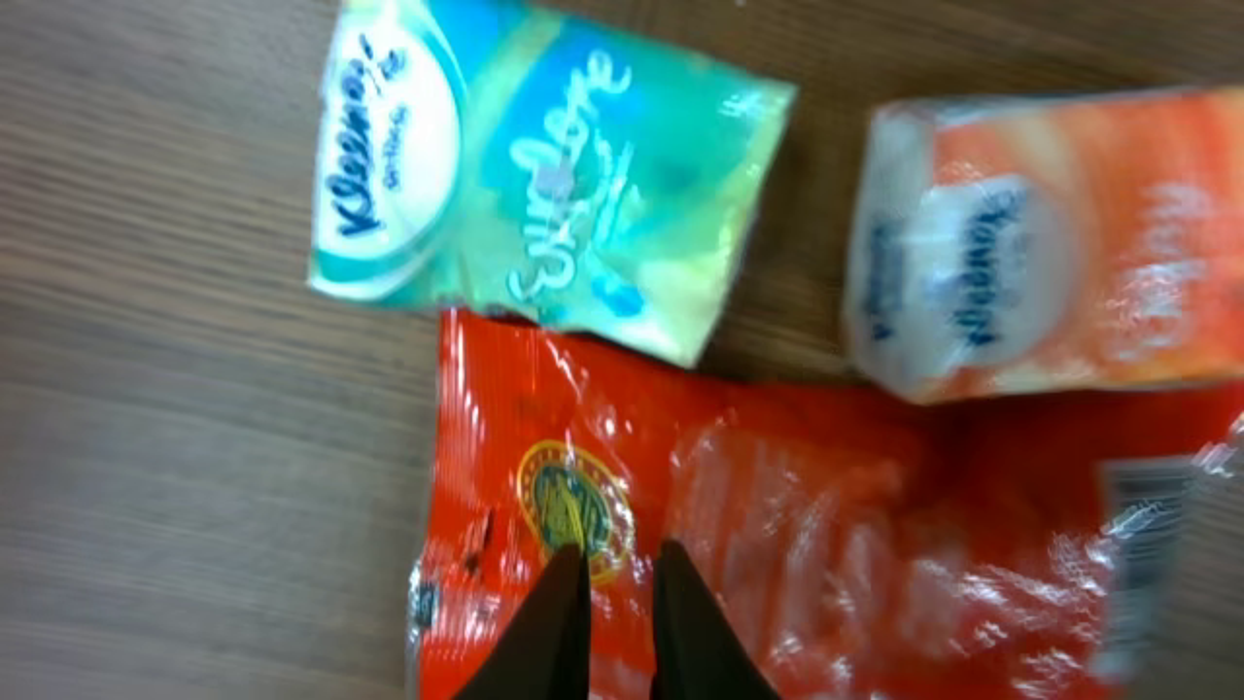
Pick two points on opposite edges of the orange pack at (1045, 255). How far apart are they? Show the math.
True span ≈ 5.2 cm
Opposite edges: (1039, 99), (1051, 389)
Span in the image = √((1051 - 1039)² + (389 - 99)²) = 290 px
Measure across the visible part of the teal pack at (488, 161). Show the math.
True span ≈ 7.7 cm
Opposite edges: (322, 129), (753, 213)
Span in the image = √((753 - 322)² + (213 - 129)²) = 439 px
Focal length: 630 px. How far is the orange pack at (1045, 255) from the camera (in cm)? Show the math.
Depth = focal length × true span / span in the image = 630 × 5.2 / 290 = 11.3 cm
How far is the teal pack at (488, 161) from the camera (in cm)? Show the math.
Depth = focal length × true span / span in the image = 630 × 7.7 / 439 = 11.1 cm
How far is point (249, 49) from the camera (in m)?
0.130
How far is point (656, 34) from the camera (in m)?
0.129
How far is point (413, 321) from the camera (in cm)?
14.6
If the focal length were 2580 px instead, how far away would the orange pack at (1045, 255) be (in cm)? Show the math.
Depth = focal length × true span / span in the image = 2580 × 5.2 / 290 = 46.3 cm
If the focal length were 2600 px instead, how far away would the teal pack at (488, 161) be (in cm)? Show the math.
Depth = focal length × true span / span in the image = 2600 × 7.7 / 439 = 45.6 cm
